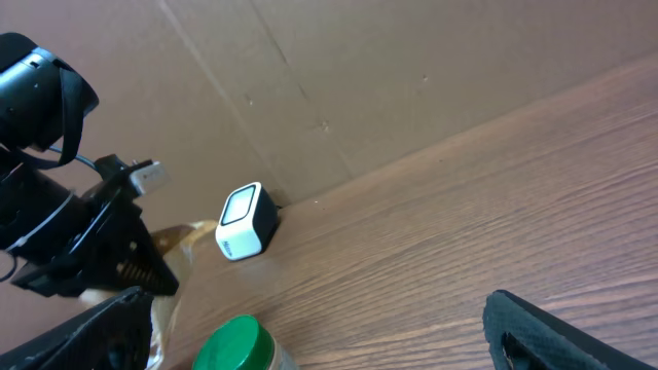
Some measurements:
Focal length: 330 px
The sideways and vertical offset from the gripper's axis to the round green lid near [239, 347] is seven centimetres left and sixteen centimetres down.
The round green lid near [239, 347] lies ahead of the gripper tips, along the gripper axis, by twelve centimetres.
